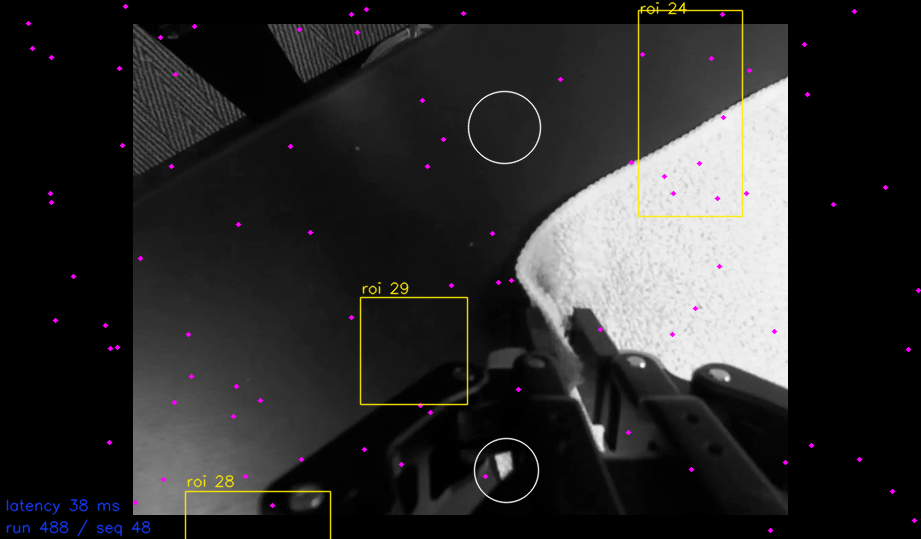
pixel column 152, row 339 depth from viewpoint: 6.6 inches
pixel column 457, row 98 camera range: 6.7 inches
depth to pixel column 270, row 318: 6.7 inches
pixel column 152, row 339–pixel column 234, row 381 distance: 1.1 inches
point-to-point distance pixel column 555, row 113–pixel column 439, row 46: 1.8 inches
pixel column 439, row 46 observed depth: 6.6 inches
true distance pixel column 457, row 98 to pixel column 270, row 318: 3.9 inches
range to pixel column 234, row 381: 6.7 inches
